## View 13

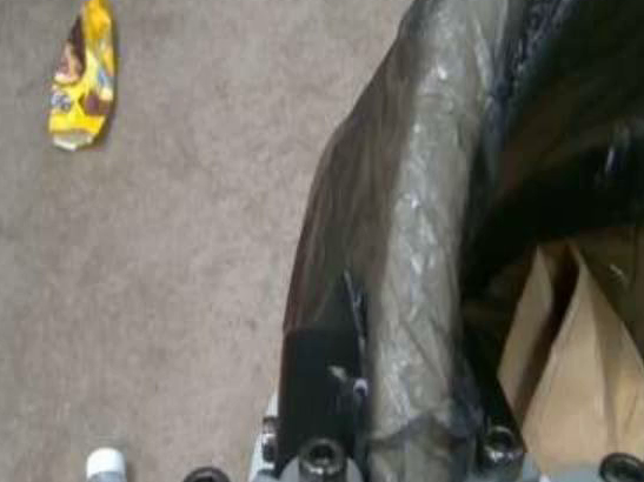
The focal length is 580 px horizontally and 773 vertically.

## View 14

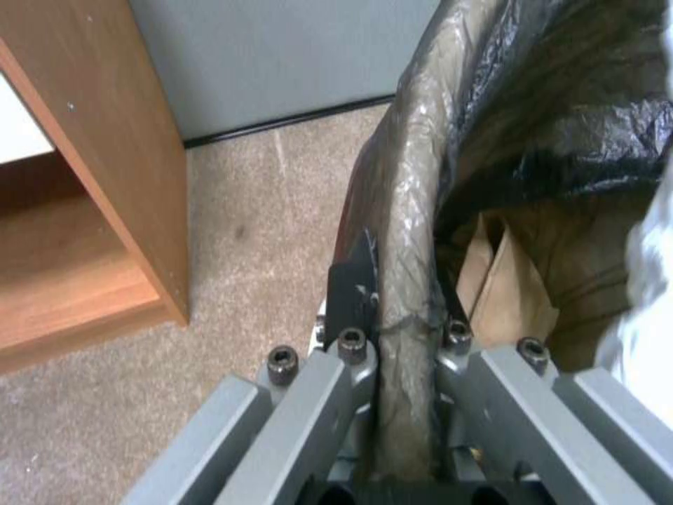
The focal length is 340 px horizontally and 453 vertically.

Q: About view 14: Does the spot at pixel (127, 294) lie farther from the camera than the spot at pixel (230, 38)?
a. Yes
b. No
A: b
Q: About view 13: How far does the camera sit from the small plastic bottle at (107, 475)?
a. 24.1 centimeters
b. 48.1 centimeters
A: b
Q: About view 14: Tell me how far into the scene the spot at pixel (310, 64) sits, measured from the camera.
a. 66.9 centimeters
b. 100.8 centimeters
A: a
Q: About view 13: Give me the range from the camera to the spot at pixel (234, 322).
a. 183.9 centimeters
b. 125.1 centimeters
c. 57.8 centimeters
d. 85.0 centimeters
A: c
